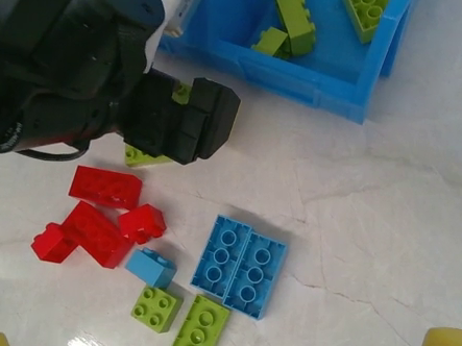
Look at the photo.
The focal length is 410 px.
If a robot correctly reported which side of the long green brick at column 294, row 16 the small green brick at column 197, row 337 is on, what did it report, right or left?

left

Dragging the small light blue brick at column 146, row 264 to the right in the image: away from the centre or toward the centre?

toward the centre

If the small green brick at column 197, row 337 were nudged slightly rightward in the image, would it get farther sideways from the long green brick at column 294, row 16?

no

